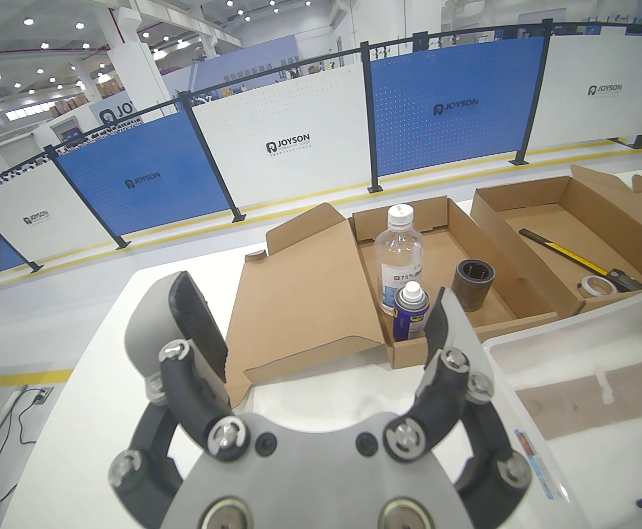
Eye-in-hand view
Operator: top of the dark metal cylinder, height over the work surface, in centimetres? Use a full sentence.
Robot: Measured up from the work surface, the highest point of the dark metal cylinder is at 7.3 cm.
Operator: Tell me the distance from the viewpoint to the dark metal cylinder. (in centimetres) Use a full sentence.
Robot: From the lens, the dark metal cylinder is about 33.3 cm away.
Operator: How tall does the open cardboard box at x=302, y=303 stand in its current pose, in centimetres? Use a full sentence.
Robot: In this pose, the height of the open cardboard box at x=302, y=303 is 8.8 cm.
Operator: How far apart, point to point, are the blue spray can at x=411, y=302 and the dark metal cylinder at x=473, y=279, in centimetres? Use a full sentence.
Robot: Taking depth into account, the blue spray can at x=411, y=302 and the dark metal cylinder at x=473, y=279 are 11.4 cm apart.
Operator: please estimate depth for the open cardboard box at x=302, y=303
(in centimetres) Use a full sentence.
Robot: From the viewpoint of this photo, the open cardboard box at x=302, y=303 is 41.3 cm away.
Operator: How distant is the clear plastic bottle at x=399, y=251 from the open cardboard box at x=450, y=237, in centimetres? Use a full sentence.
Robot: The real-world distance between the open cardboard box at x=450, y=237 and the clear plastic bottle at x=399, y=251 is approximately 27.0 cm.
